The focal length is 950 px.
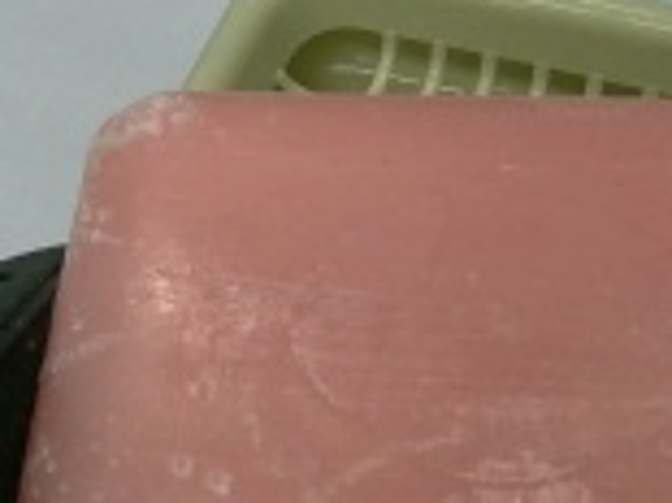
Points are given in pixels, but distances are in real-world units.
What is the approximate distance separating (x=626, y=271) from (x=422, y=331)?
17 millimetres

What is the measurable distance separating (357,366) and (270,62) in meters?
0.11

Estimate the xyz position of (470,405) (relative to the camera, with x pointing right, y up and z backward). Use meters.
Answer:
(0.010, -0.011, -0.069)

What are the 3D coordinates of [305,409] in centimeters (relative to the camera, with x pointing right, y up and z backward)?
(-0.2, -1.2, -7.0)

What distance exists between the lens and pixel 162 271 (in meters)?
0.08

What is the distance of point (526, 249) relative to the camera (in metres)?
0.08

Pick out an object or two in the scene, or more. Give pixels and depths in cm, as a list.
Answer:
- dish (609, 41): 15.8 cm

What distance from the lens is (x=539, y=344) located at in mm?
71

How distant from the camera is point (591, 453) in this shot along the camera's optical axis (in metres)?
0.07

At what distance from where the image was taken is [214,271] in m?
0.08

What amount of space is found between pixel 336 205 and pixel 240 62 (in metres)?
0.10

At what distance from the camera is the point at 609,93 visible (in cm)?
16.6

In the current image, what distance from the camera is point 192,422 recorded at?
0.229ft

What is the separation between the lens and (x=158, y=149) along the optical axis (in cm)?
8.3

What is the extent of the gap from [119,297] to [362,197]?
0.070 feet
